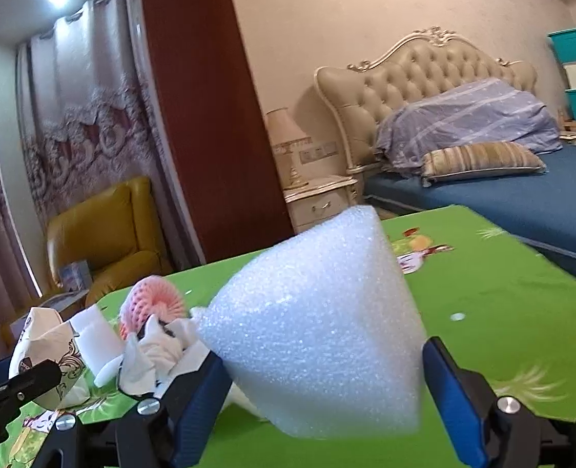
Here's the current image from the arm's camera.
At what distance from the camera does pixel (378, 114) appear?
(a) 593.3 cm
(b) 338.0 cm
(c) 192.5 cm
(c) 192.5 cm
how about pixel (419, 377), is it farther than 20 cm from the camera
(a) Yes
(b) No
(b) No
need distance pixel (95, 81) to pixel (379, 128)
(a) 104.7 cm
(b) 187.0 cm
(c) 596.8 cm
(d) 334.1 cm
(b) 187.0 cm
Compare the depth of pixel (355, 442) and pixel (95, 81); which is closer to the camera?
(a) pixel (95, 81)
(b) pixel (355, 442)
(b) pixel (355, 442)
